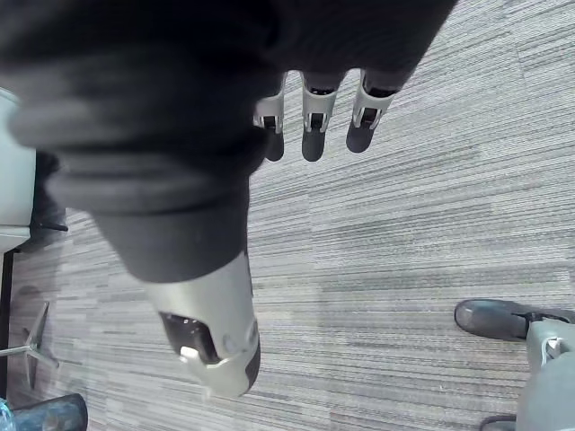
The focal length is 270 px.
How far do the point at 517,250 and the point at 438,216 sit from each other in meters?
0.137

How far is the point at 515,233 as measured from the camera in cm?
48.2

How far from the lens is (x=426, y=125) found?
22.52 inches

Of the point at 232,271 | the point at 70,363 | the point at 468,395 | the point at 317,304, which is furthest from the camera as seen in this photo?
the point at 70,363

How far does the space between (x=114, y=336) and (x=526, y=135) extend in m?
1.325

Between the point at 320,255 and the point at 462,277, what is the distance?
11.16 inches

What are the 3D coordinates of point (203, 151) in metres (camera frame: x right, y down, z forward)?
(-0.015, -0.015, 0.054)

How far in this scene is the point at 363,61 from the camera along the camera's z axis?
6.1 centimetres

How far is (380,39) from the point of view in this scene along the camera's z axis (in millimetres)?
54

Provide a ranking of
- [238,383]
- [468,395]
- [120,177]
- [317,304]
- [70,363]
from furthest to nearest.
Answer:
1. [70,363]
2. [317,304]
3. [468,395]
4. [238,383]
5. [120,177]

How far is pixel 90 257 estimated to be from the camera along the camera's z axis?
118.2cm

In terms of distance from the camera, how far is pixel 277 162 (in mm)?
746

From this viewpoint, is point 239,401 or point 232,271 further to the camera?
point 239,401

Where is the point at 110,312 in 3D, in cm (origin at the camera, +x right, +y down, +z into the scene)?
(-65.9, 34.2, 105.4)

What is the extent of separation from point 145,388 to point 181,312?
105.5 centimetres

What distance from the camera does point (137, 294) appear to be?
0.980 m

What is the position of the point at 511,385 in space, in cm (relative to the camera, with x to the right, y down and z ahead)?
(39.7, 27.6, 45.7)

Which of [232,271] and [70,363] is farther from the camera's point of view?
[70,363]

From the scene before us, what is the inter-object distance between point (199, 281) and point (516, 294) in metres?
0.605

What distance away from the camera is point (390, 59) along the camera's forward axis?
2.39 inches

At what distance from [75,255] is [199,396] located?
92.6 centimetres

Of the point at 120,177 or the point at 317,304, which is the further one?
the point at 317,304

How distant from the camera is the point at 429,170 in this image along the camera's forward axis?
0.557 metres
